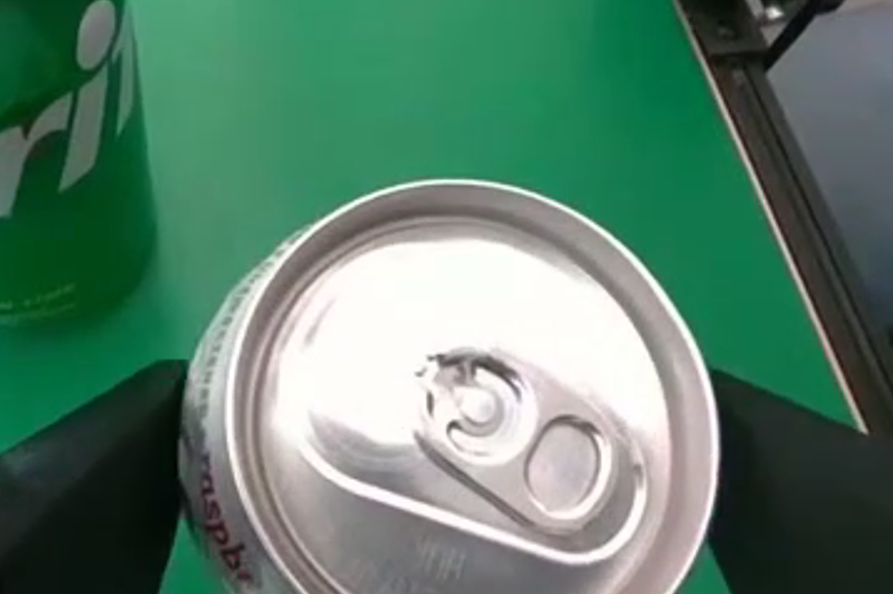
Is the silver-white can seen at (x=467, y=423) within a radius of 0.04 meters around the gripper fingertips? Yes.
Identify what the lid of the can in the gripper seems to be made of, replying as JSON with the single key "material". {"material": "metal"}
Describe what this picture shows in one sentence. A gripper with dark fingers holds a silver-topped drink can over a green surface, with a green can partly visible on the left.
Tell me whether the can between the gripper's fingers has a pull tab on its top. Yes, it does.
